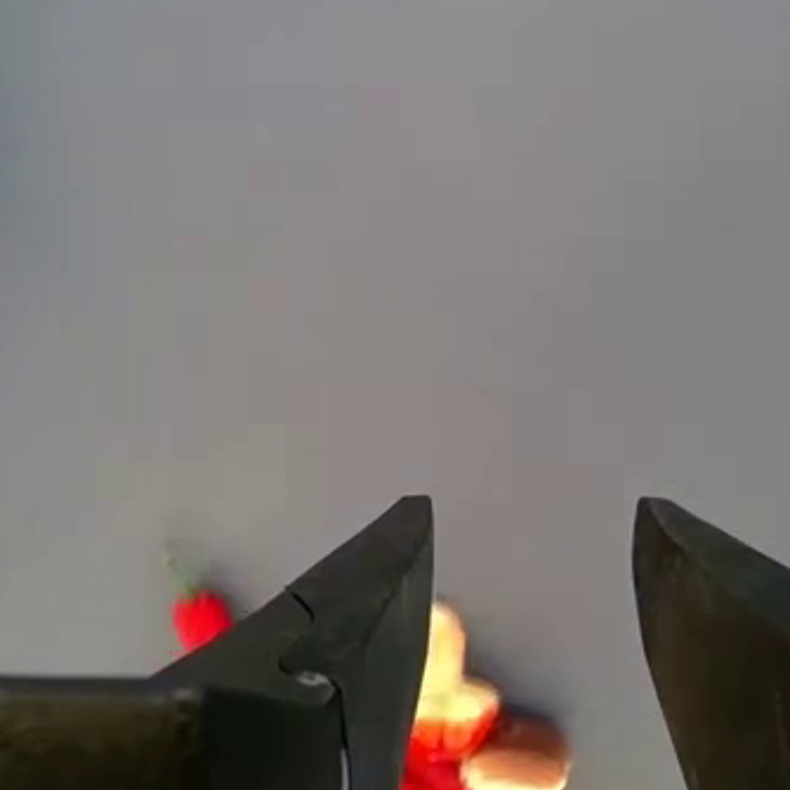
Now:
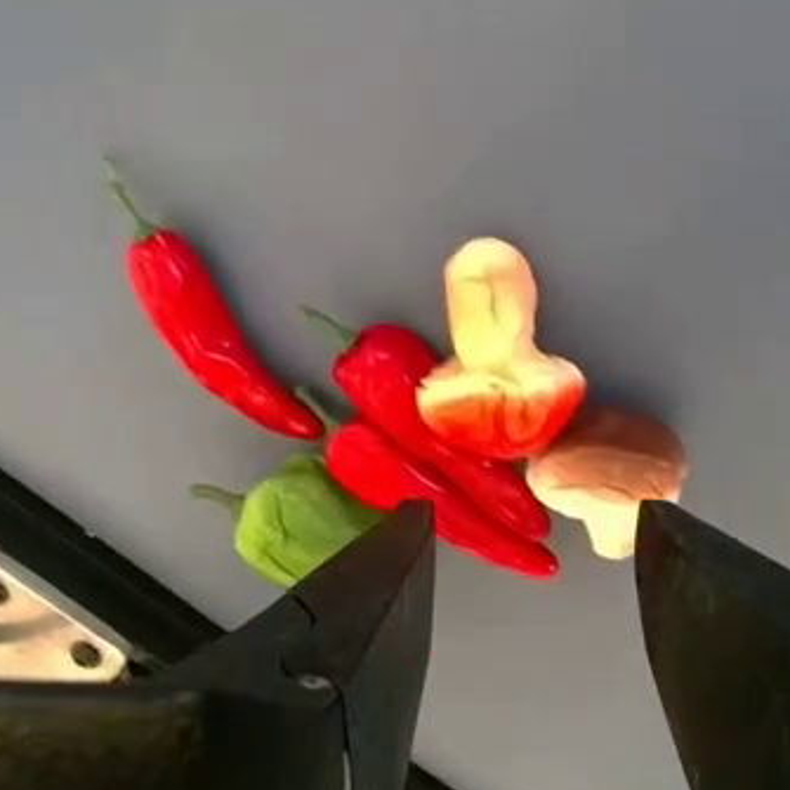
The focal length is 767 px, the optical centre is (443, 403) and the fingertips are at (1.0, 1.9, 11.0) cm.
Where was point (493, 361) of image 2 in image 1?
[438, 693]
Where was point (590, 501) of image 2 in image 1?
[509, 787]
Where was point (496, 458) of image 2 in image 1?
[439, 759]
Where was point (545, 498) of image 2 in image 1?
[475, 788]
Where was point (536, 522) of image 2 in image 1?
out of view
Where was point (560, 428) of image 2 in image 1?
[483, 736]
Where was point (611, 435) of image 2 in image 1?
[519, 738]
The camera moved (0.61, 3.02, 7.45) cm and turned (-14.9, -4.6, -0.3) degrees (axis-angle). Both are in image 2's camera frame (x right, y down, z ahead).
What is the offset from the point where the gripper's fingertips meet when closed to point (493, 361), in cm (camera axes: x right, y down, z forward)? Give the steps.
Same point in image 1: (438, 693)
Lens distortion: small
Corrected for the turn = (438, 693) rotated by (14.9, 4.6, 0.3) degrees = (498, 482)
Parallax in y = 482 - 361 = 121 px
Pixels from centre = 482 - 403 = 79 px
Depth = (focal length * move down - pixels from centre * move ahead) / parallax = (767 * 3.02 - 79 * 7.45) / 121 = (2316.34 - 588.55) / 121 = 1727.79 / 121 = 14.3 cm
Right of the camera = (x - centre x) * depth / focal length = (493 - 443) * 14.3 / 767 = 0.9 cm
Down from the camera = (y - centre y) * depth / focal length = (361 - 403) * 14.3 / 767 = -0.8 cm
Offset = (right, down, depth) - fingertips = (0.9, -0.8, 14.3) - (1.0, 1.9, 11.0) = (-0.1, -2.7, 3.3) cm
Is that point where the fingertips would close? no
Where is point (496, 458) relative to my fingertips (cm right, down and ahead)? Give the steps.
Same point in image 1: (439, 759)
Lens distortion: small
Corrected for the turn = (439, 759) rotated by (14.9, 4.6, 0.3) degrees = (498, 539)
Parallax in y = 539 - 458 = 81 px
Pixels from centre = 539 - 403 = 136 px
Depth = (focal length * move down - pixels from centre * move ahead) / parallax = (767 * 3.02 - 136 * 7.45) / 81 = (2316.34 - 1013.2) / 81 = 1303.14 / 81 = 16.1 cm
Right of the camera = (x - centre x) * depth / focal length = (496 - 443) * 16.1 / 767 = 1.1 cm
Down from the camera = (y - centre y) * depth / focal length = (458 - 403) * 16.1 / 767 = 1.2 cm
Offset = (right, down, depth) - fingertips = (1.1, 1.2, 16.1) - (1.0, 1.9, 11.0) = (0.1, -0.7, 5.1) cm
Is that point where the fingertips would close? no
